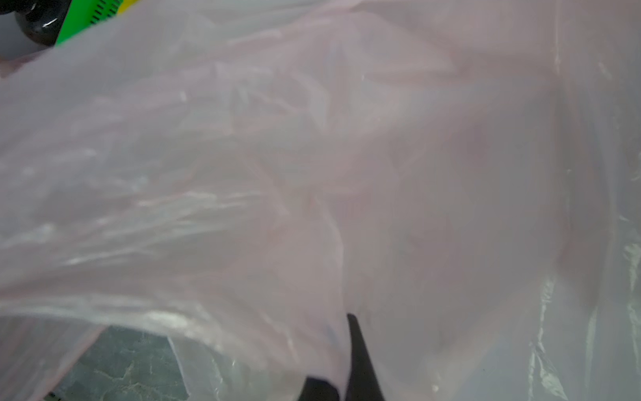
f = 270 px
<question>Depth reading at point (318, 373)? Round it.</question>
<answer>8 cm</answer>
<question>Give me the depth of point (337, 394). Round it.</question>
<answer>7 cm</answer>
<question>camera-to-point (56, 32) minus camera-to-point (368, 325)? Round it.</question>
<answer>12 cm</answer>
